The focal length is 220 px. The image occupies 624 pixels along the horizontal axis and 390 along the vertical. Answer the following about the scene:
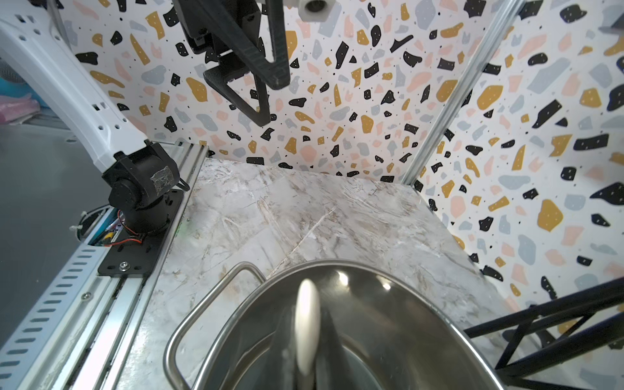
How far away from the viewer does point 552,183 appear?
18.13 inches

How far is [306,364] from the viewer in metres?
0.06

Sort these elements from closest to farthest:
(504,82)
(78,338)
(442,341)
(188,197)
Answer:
(442,341) → (78,338) → (188,197) → (504,82)

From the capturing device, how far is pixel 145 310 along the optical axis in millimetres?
313

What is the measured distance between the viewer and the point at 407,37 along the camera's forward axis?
0.58 m

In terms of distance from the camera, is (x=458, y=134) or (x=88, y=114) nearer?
(x=88, y=114)

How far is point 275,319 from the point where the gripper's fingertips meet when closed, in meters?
0.18

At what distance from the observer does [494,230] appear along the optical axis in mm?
557

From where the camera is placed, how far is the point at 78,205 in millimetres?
405

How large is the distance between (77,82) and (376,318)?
1.563ft

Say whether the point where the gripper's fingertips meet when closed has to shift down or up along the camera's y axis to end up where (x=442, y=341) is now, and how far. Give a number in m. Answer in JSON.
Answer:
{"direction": "down", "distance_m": 0.091}

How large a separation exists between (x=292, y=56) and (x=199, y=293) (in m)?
0.54

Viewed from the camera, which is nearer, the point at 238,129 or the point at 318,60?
the point at 318,60

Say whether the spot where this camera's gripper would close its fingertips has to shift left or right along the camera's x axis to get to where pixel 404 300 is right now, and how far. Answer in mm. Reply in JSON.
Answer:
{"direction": "right", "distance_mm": 108}

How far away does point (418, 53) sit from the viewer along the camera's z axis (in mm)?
603

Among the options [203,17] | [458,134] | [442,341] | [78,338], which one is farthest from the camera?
[458,134]

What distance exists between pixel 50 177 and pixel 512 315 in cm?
82.7

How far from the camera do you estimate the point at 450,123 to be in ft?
2.31

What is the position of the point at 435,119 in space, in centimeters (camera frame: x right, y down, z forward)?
(42.3, -22.7, 72.0)

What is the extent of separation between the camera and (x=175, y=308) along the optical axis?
0.32 metres

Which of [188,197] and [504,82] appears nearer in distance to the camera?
[188,197]

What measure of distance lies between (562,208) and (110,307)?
0.82 m

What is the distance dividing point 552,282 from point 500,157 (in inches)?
10.98

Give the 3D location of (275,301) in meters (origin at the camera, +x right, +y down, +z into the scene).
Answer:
(-0.033, 0.104, 0.226)

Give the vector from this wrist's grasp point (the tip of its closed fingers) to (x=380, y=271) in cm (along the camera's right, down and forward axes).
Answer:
(8.3, 3.3, 15.6)

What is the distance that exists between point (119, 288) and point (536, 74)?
917 millimetres

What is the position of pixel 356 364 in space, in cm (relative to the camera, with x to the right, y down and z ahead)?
(6.8, 22.3, 30.6)
